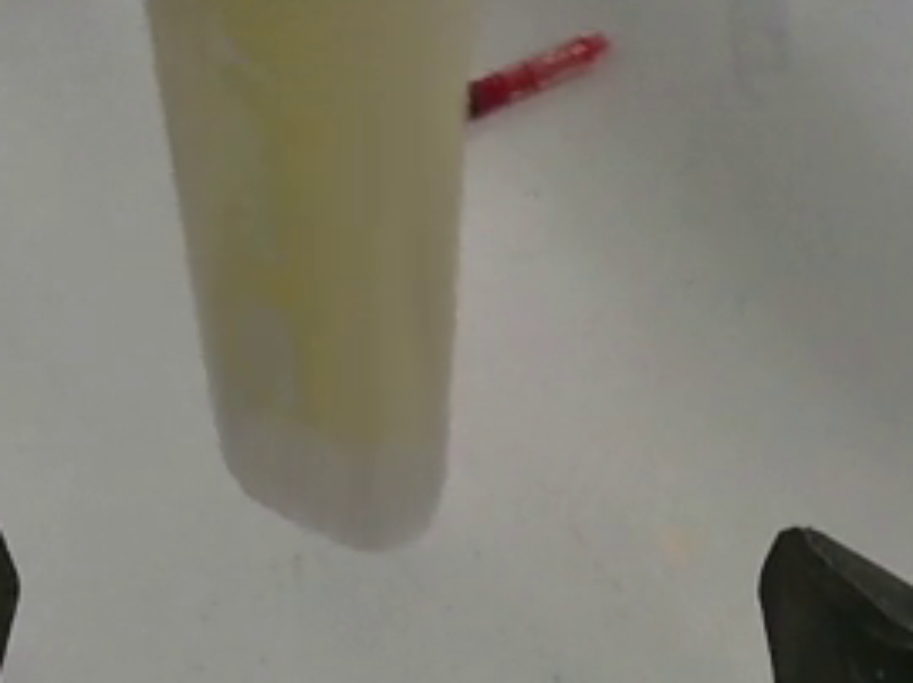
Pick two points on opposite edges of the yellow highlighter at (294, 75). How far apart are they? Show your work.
Real size ≈ 2.2 cm
Edges: (163, 96), (470, 49)
Size in pixels = √((470 − 163)² + (96 − 49)²) = 311 px
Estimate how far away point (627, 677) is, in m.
0.327
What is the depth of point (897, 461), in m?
0.330
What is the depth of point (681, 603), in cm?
33.0
